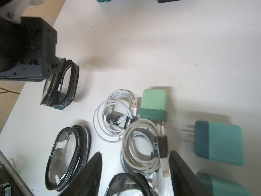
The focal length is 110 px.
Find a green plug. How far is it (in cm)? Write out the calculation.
Location: (154, 103)
Endpoints: (153, 120), (154, 89)
Apparent size = √((154 - 153)² + (120 - 89)²) = 31 px
Real size ≈ 4.7 cm
Depth = focal length × real size / apparent size = 110 × 4.7 / 31 = 16.7 cm
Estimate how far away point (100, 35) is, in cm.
33.4
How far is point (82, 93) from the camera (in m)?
0.29
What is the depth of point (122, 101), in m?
0.23
